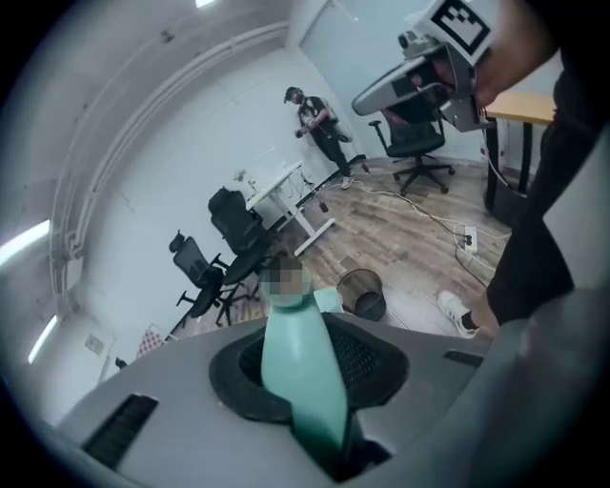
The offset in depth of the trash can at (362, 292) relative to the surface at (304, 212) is -1.46 m.
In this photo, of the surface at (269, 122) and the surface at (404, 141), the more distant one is the surface at (269, 122).
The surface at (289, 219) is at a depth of 2.38 m.
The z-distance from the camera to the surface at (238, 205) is 1.45 m.
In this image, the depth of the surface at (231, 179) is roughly 2.07 m.
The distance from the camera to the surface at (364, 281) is 0.95 m.
